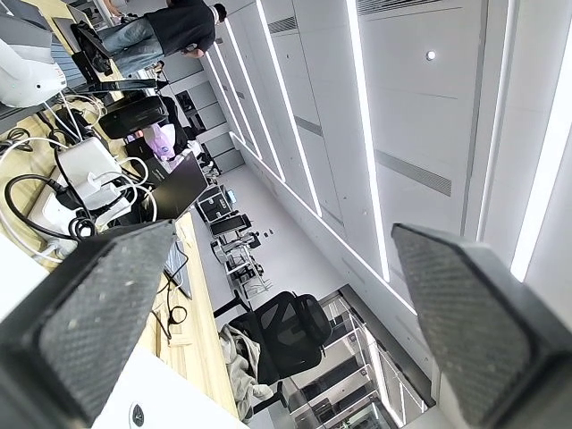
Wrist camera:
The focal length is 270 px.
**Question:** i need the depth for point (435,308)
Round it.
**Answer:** 7 cm.

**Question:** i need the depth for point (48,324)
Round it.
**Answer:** 5 cm.

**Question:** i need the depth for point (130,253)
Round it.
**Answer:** 7 cm.

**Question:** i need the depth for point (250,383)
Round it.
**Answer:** 137 cm.

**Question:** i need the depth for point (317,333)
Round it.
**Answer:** 166 cm.

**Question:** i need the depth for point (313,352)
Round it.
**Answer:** 163 cm.

